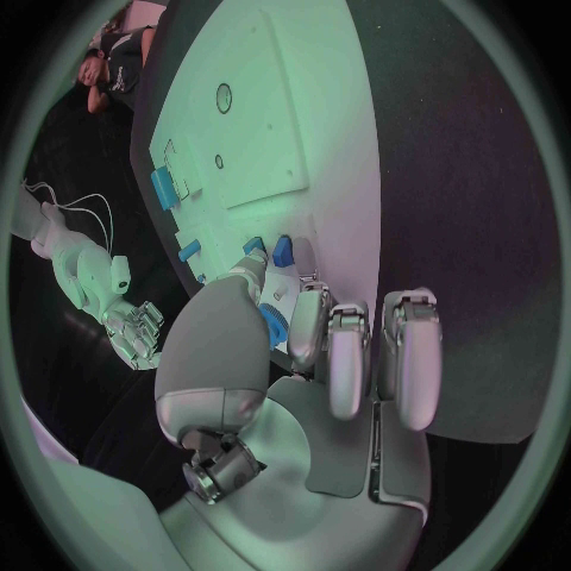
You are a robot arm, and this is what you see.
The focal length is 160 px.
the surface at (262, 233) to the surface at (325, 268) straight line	7 centimeters
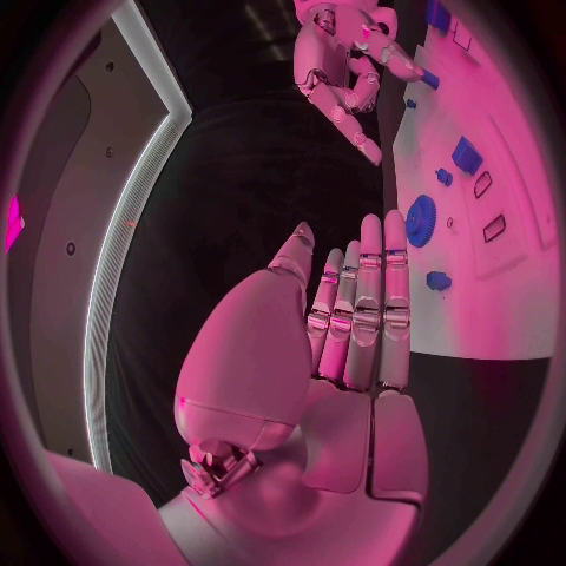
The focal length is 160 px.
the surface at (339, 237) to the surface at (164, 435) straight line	132 centimeters
